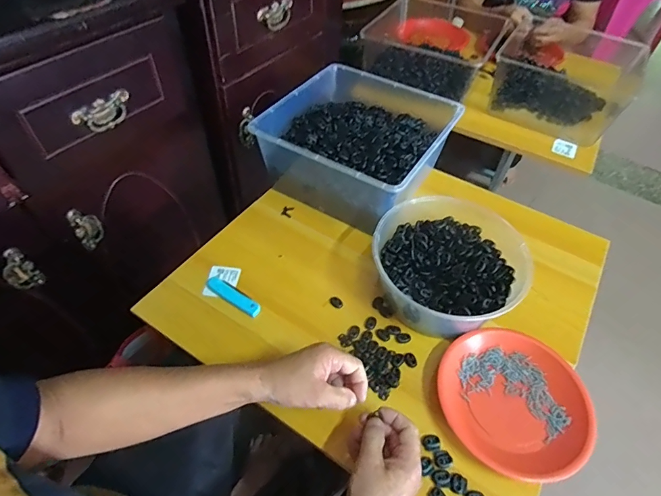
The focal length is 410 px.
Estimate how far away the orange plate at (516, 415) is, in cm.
53.9
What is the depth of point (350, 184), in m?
0.71
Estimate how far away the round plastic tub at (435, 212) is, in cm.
63.5
